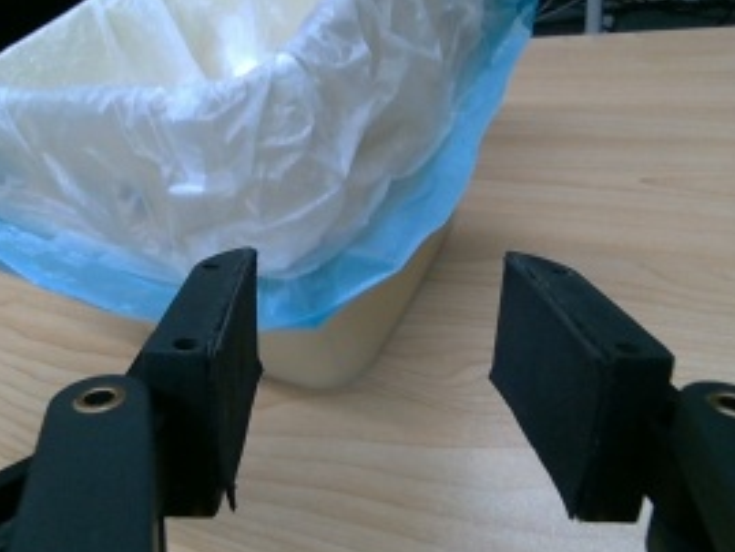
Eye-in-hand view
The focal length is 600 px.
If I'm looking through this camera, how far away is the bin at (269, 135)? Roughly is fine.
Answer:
0.15 metres
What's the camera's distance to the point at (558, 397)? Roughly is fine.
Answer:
0.08 metres
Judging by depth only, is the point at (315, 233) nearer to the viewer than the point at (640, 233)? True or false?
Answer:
True
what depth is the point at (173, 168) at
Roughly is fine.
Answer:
0.16 metres
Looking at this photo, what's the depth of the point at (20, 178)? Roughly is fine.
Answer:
0.20 metres
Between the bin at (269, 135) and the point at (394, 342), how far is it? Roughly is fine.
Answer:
0.14 metres
